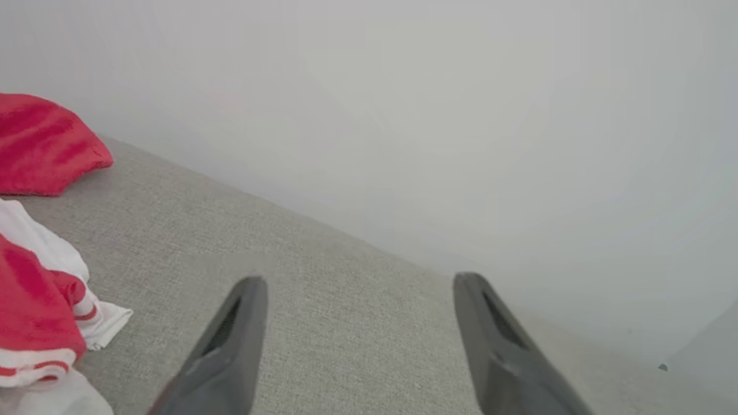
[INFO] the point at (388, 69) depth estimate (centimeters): 51.6
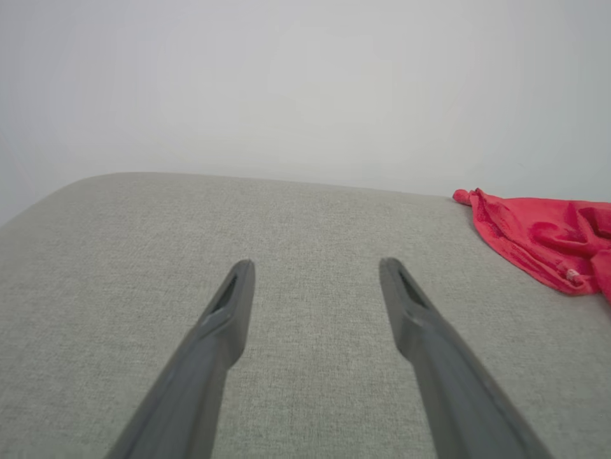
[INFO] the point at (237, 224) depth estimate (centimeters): 34.8
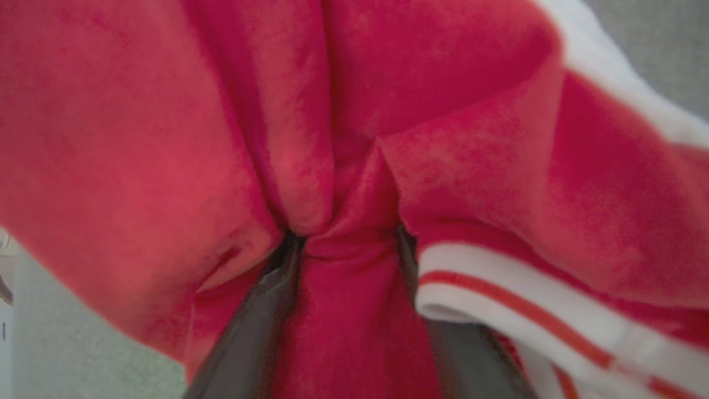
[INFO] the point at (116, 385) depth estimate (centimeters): 12.9
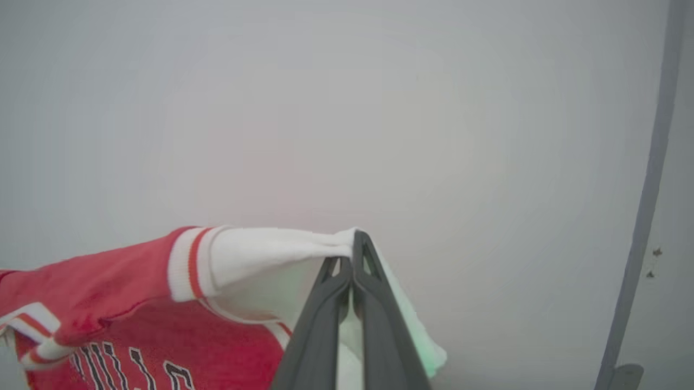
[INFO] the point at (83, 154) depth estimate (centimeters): 39.2
